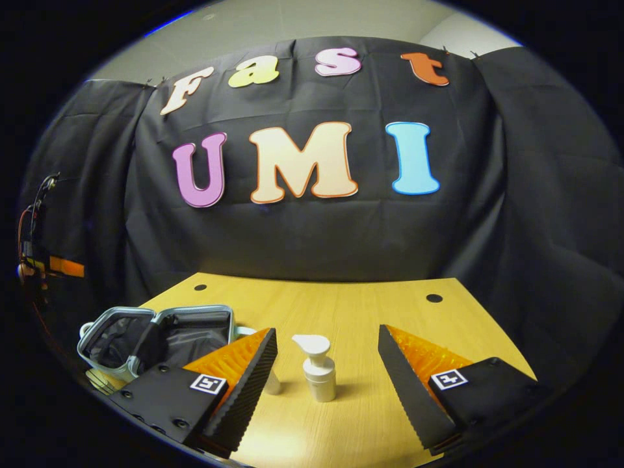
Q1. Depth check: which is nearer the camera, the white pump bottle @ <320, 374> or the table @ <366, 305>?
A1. the white pump bottle

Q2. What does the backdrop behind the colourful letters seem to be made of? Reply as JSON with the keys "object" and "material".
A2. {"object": "backdrop", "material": "fabric"}

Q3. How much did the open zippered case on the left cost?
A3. The photo can't show what the case cost.

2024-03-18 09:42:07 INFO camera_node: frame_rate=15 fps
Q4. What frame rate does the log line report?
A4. The log line reports a frame rate of 15 fps.

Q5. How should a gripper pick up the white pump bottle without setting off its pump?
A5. Grip the body, not the pump head.

